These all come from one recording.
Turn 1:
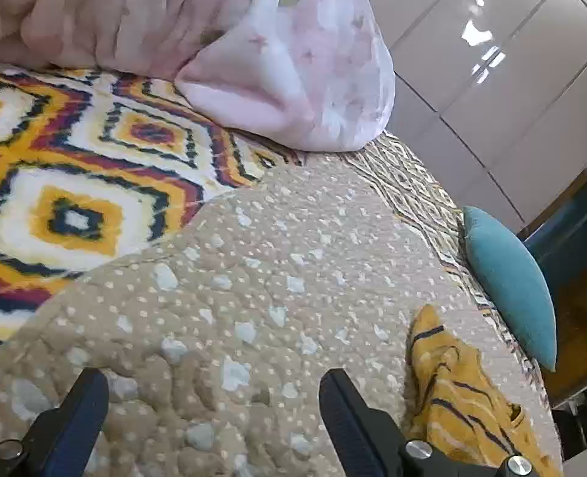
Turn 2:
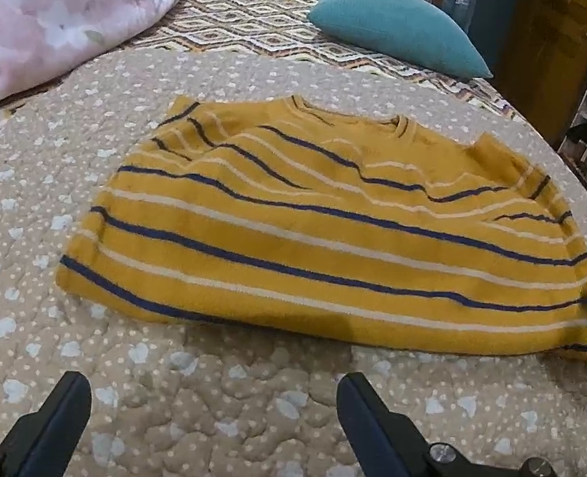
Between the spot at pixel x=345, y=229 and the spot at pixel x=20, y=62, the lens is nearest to the spot at pixel x=345, y=229.
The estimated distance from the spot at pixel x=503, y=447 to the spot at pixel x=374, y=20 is 0.771 m.
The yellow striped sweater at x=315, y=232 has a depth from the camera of 0.216 m.
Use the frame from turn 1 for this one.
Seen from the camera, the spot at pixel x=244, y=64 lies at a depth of 0.325 m.
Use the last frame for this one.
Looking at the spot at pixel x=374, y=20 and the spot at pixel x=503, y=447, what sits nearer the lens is the spot at pixel x=503, y=447.
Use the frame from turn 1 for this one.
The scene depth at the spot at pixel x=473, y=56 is 1.715 m.
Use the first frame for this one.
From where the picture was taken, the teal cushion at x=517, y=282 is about 0.765 m away.
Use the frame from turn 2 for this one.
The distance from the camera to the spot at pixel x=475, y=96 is 0.690 m.
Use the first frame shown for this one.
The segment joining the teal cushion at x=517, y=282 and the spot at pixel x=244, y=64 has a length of 0.768 m.
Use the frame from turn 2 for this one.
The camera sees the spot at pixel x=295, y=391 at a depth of 0.181 m.
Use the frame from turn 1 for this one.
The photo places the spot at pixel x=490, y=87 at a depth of 1.749 m.
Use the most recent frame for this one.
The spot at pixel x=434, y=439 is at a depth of 0.173 m.
